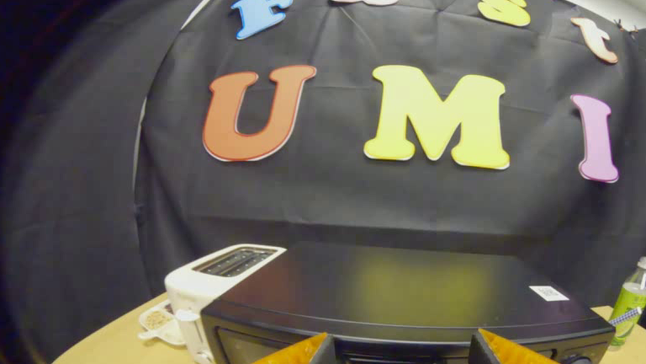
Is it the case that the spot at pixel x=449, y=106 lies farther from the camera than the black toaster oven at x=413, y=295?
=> Yep.
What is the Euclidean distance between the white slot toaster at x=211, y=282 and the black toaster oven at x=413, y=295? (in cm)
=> 22.6 centimetres.
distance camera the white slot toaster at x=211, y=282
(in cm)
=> 27.6 centimetres.
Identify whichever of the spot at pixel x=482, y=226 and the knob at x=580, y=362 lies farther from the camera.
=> The spot at pixel x=482, y=226.
